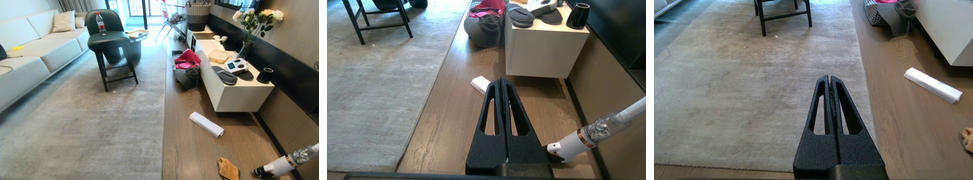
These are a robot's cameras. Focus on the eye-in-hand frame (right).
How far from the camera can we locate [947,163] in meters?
0.72

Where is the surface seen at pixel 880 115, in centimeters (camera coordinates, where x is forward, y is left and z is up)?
(88.0, -34.9, -13.3)

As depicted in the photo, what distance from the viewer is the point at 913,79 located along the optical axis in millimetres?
1033

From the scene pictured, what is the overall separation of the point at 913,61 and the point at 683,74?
153.2 cm

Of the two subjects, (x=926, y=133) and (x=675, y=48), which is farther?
(x=675, y=48)

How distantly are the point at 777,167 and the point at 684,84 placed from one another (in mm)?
784

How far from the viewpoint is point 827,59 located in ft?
3.85

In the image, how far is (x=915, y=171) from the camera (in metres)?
0.70

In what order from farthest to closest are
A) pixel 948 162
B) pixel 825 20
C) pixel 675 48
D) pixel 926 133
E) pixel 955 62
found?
1. pixel 825 20
2. pixel 675 48
3. pixel 955 62
4. pixel 926 133
5. pixel 948 162

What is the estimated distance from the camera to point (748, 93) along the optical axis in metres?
0.97

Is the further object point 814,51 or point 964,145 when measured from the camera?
point 814,51

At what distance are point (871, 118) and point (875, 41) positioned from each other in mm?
708

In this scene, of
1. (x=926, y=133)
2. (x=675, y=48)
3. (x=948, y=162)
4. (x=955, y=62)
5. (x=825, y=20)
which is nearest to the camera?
(x=948, y=162)

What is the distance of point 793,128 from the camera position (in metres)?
0.83

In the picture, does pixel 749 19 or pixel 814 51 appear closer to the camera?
pixel 814 51

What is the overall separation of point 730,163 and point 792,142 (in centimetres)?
28.0

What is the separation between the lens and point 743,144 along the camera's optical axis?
780 millimetres

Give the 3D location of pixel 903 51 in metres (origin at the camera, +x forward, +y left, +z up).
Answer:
(1.236, -0.664, 0.280)

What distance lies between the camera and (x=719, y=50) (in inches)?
48.67

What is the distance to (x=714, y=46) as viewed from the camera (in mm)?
1274

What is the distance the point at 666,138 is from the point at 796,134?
616 millimetres

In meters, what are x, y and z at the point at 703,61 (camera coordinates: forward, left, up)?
(1.156, 0.752, 0.195)

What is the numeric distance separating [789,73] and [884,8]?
34.32 inches
